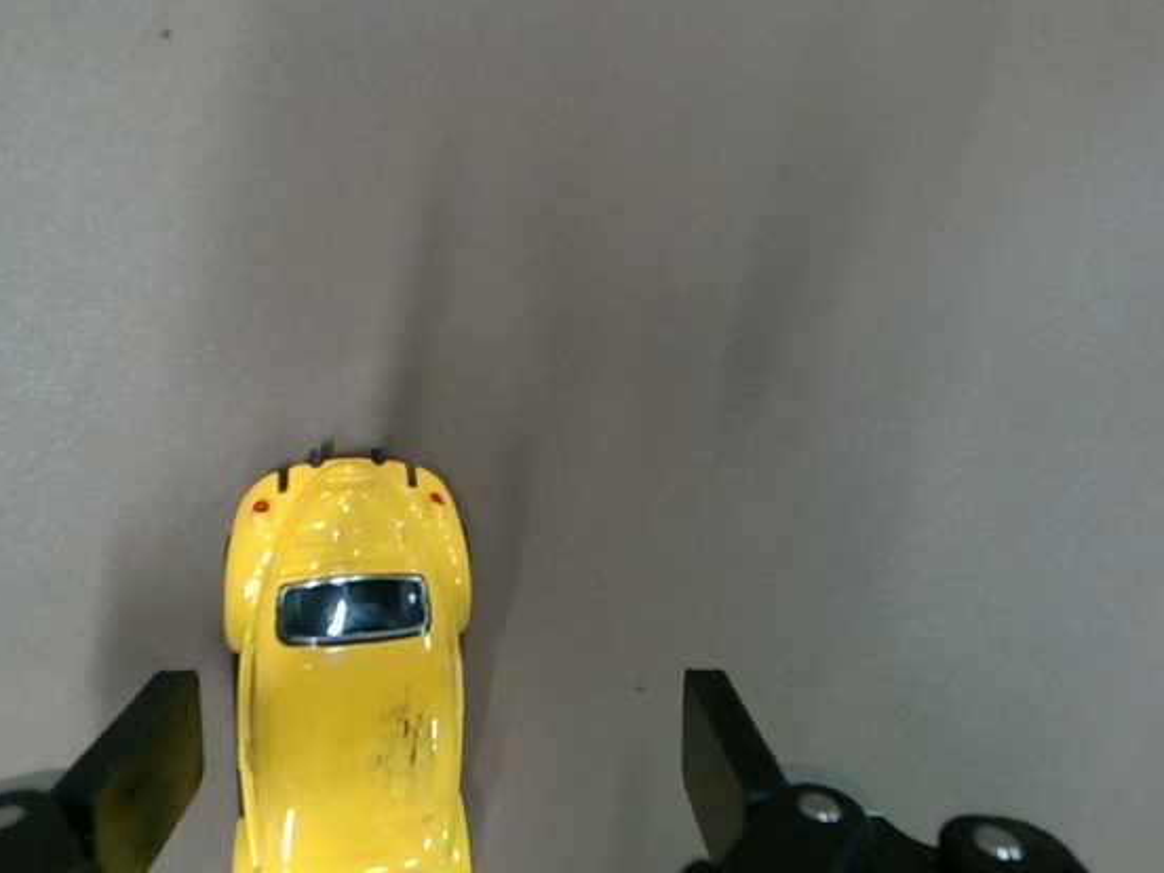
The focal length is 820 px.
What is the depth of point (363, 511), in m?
0.15
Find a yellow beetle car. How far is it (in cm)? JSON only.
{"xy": [346, 614], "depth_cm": 14.0}
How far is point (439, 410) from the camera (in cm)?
16.9
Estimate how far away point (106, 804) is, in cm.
11.5
